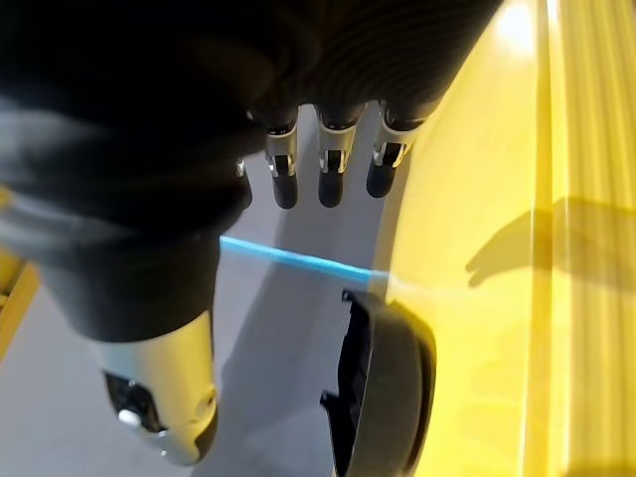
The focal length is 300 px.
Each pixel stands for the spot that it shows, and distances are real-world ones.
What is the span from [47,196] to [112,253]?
0.016 m

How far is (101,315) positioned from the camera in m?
0.074

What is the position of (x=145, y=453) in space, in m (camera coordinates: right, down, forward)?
(-0.398, 0.496, 0.730)

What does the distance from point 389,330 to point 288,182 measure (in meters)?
0.188

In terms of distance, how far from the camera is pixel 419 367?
0.272m

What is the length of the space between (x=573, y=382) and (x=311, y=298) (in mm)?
714

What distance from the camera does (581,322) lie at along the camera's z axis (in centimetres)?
12.8

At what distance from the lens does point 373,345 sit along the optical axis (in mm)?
269

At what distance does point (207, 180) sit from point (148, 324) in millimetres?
45

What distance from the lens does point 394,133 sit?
0.383 feet

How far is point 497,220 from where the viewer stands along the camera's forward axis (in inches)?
7.92

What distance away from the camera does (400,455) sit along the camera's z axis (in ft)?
0.859

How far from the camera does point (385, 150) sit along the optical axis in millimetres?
133

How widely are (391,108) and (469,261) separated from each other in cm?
18.5

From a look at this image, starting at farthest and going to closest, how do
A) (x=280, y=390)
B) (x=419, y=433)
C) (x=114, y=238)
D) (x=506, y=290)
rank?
(x=280, y=390) > (x=419, y=433) > (x=506, y=290) > (x=114, y=238)

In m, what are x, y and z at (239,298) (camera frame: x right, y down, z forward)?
(-0.192, 0.134, 0.834)

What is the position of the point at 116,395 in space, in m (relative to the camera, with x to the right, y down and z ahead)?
(-0.060, 0.045, 0.094)

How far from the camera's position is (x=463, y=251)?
246 mm

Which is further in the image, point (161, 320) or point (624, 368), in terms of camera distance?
point (624, 368)

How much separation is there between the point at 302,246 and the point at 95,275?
2.681ft

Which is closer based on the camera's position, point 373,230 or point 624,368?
point 624,368

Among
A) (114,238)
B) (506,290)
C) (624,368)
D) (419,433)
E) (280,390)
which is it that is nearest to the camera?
(114,238)

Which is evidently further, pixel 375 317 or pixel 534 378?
pixel 375 317
